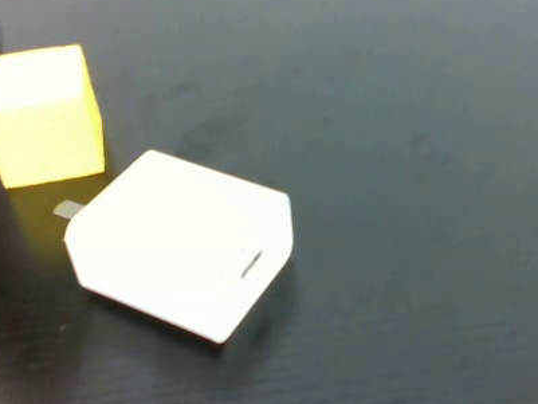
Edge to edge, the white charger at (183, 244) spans 5.6cm.
